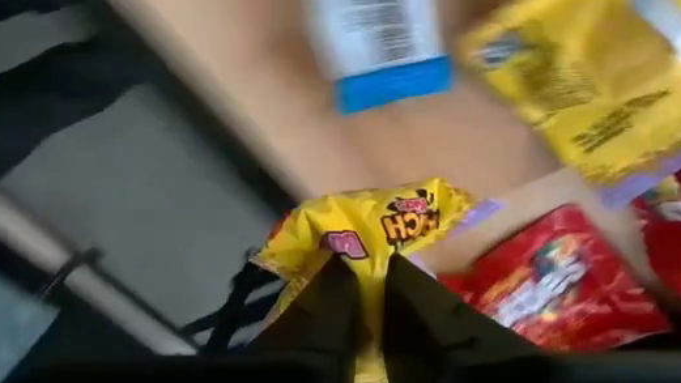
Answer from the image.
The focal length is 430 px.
Q1. please estimate depth for point <638, 221>
Use inches.
A1. Depth: 6.0 inches.

Q2. What distance separates point <641, 378> from the camera (inches)?
A2. It's 1.4 inches away.

Q3. How far from the camera would you say point <302, 243> is (inches)?
A3. Depth: 3.7 inches.

